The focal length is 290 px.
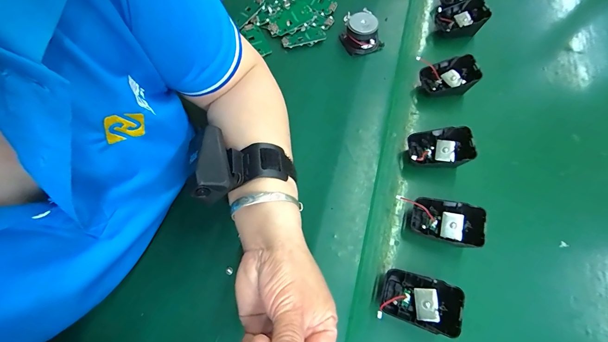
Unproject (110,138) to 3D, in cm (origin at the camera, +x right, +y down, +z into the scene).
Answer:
(-14.0, -2.4, 21.1)

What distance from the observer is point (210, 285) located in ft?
0.990

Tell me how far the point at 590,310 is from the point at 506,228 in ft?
0.367

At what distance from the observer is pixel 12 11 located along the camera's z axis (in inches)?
5.38

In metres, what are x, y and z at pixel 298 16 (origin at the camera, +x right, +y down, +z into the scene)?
(-0.008, -0.230, 0.435)

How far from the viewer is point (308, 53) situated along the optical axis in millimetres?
431

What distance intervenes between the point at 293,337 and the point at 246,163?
0.142 meters

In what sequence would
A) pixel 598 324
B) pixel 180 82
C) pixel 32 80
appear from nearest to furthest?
pixel 32 80
pixel 180 82
pixel 598 324

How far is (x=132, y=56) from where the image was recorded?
0.670ft

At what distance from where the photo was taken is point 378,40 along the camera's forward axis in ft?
1.411

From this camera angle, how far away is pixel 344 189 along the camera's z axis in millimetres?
338

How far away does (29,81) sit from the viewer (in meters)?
0.143

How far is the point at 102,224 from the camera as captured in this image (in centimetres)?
23.8

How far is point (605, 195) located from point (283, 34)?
47.2cm

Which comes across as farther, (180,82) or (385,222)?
(385,222)

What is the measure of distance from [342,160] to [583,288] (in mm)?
288

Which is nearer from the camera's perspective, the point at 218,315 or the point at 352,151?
the point at 218,315

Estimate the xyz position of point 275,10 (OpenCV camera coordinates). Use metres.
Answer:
(-0.043, -0.245, 0.445)

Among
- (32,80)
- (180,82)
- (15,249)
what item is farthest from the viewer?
(180,82)

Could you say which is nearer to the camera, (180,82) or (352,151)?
(180,82)

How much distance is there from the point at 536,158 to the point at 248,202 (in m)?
0.443

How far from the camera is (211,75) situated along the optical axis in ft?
0.893

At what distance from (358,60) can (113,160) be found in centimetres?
33.9
